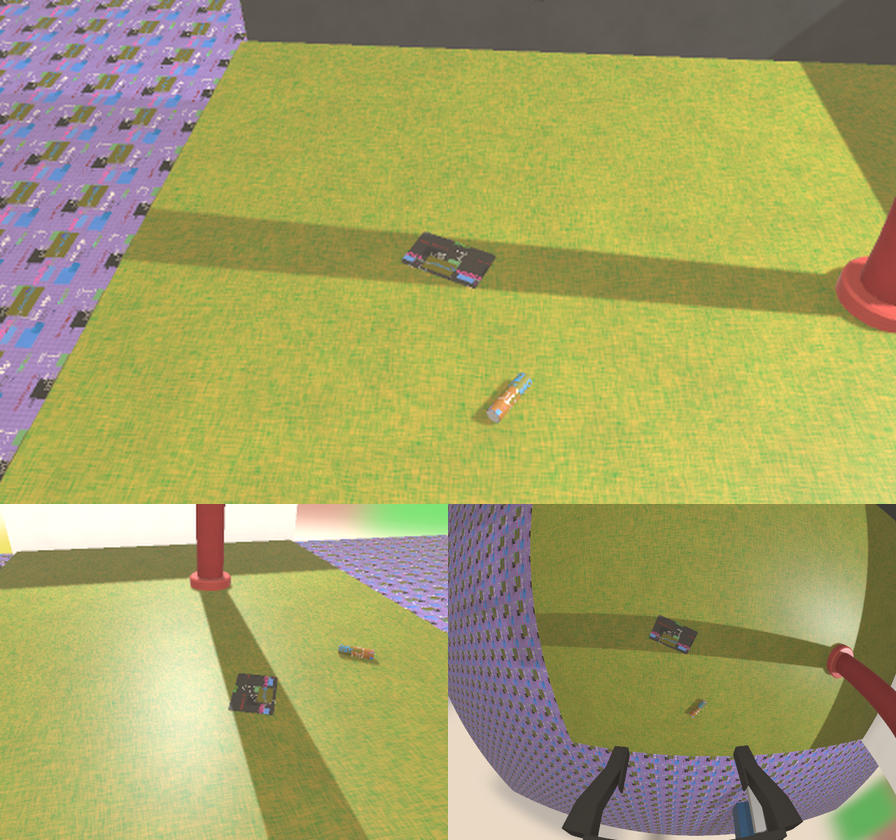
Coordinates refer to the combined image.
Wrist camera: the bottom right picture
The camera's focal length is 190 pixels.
Query: What's the z-distance of the battery @ (698, 708) from the camera? [cm] Format: JSON
Result: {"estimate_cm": 44.8}
Query: For this image, determine the depth of the card @ (673, 634). [cm] Format: JSON
Result: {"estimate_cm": 38.5}
Query: Which is the closer of the two, point (491, 625) or point (760, 744)? Format: JSON
Result: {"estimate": "point (760, 744)"}
Query: the depth at point (808, 530)? [cm] Format: JSON
Result: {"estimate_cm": 25.4}
Query: Give the depth of point (826, 656) relative to the camera. [cm] Format: JSON
Result: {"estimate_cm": 37.6}
Query: How far off is point (513, 655) from the card @ (673, 634)? [cm] Format: JSON
Result: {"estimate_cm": 183.0}
